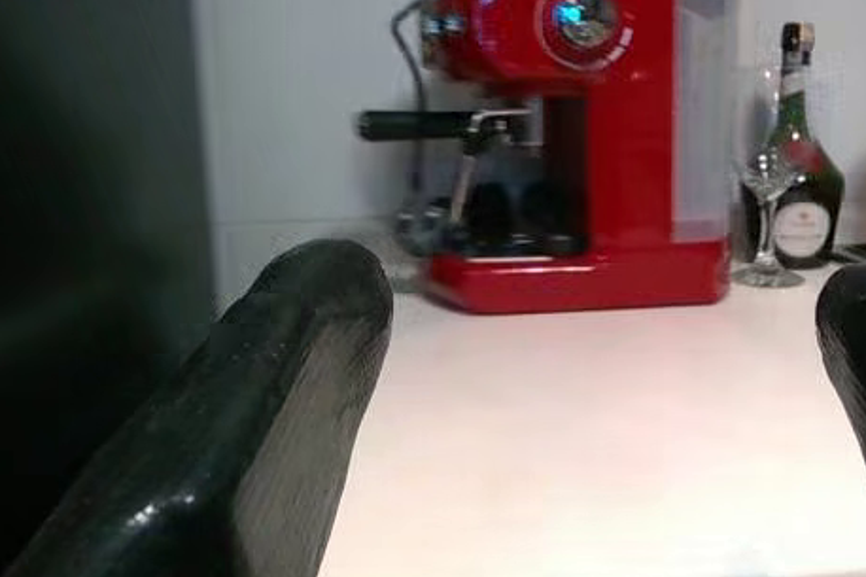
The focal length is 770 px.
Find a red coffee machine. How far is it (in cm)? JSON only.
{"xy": [600, 61], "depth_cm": 59.1}
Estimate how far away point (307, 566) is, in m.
0.076
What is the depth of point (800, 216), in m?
0.734
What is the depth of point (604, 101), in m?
0.603
